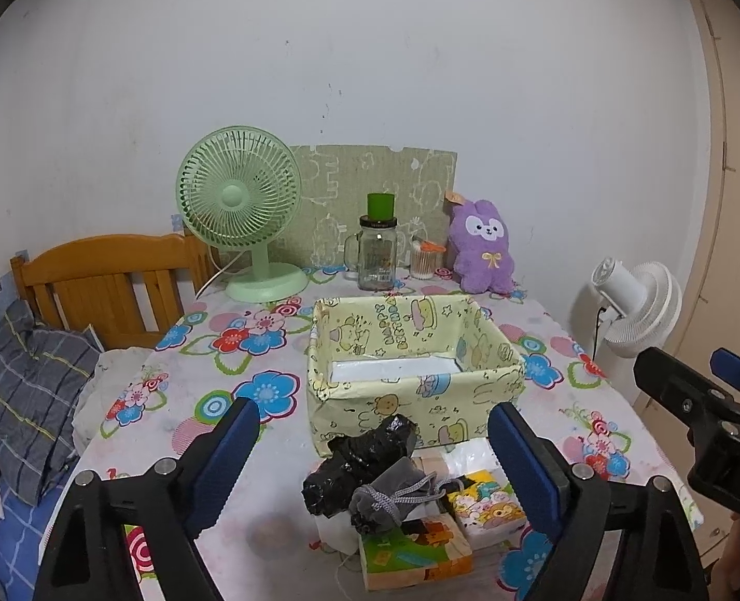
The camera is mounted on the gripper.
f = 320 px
<question>From the camera, how far is the green lid at [381, 206]?</question>
<answer>57.0 centimeters</answer>
<question>nearer the camera? the purple plush bunny at [482, 248] or the pale yellow fabric bin at [415, 367]</question>
<answer>The pale yellow fabric bin</answer>
<question>Tell me how far into the scene the crumpled black bag at [363, 455] sits, measured from the camera.</question>
<answer>21.4 centimeters</answer>
